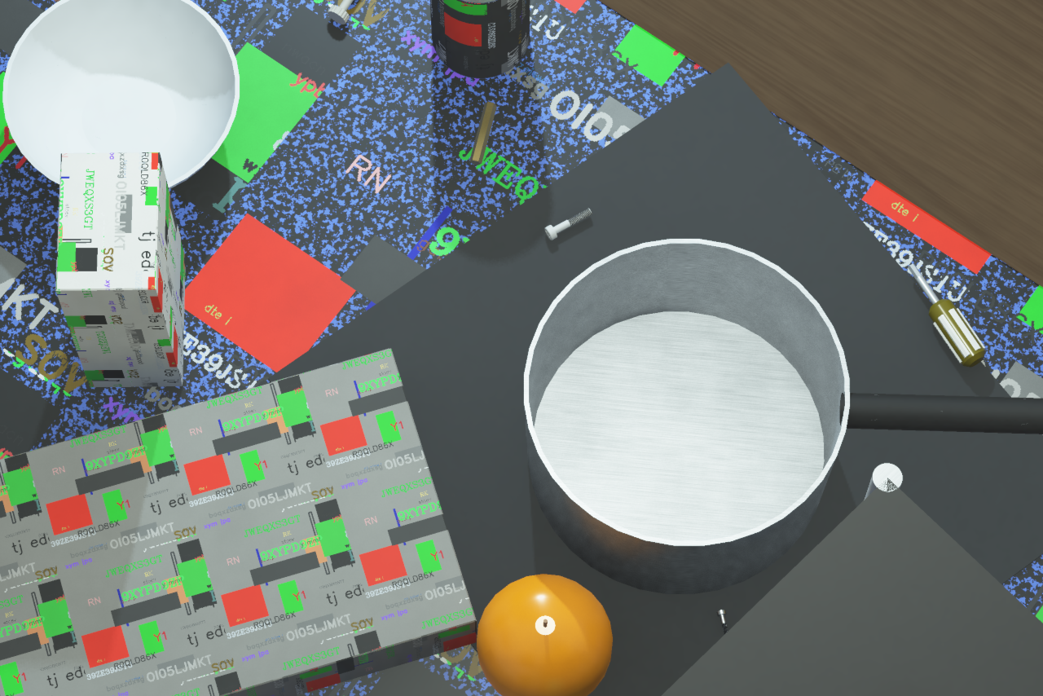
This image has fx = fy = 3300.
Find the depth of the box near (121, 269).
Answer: 1.99 metres
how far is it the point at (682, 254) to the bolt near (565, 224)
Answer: 0.13 metres
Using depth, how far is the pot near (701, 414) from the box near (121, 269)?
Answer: 0.40 metres
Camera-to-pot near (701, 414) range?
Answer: 2.13 metres
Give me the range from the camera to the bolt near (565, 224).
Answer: 2.17 metres
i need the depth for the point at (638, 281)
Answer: 2.10 metres
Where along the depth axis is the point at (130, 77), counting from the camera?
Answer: 2.22 metres
